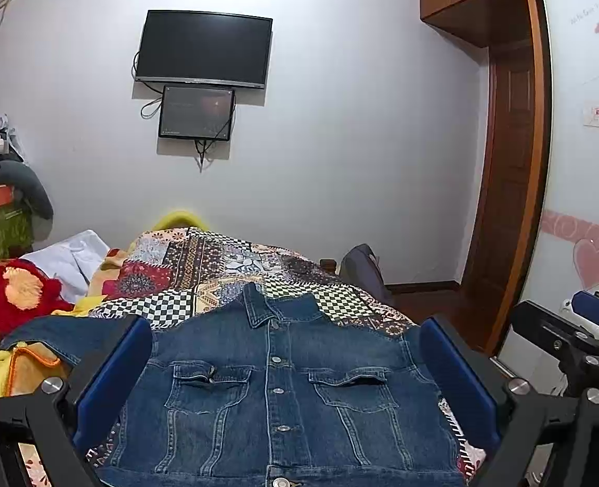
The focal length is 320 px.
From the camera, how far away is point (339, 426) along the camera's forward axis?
0.35m

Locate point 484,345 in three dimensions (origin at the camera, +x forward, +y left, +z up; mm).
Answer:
(1632, -1123, -628)

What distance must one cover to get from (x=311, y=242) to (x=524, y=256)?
127.4cm

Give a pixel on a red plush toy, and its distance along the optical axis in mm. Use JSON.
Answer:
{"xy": [17, 292], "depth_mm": 549}

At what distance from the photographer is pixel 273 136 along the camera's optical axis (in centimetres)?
178.5

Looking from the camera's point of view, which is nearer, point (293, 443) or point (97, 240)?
point (293, 443)

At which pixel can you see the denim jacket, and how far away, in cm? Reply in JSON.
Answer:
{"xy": [280, 391], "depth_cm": 44.9}

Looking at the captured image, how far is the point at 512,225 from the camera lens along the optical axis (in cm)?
186.3

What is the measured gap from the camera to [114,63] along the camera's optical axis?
1397 millimetres

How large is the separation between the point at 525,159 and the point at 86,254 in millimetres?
2528

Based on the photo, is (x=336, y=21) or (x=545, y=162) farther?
(x=336, y=21)

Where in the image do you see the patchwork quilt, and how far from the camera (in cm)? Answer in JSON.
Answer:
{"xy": [228, 261], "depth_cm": 99.5}

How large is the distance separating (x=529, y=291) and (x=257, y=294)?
128.4cm

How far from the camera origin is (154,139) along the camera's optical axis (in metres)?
1.61

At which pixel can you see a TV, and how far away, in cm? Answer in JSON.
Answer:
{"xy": [204, 48], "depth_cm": 147.5}

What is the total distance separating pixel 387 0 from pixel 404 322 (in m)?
2.11

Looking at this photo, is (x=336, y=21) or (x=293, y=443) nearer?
(x=293, y=443)

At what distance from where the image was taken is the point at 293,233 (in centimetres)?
199.2

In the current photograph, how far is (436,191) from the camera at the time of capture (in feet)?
7.20

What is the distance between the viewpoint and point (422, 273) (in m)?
2.37

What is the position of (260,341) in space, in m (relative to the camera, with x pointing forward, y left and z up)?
(0.596, 0.074, -0.189)
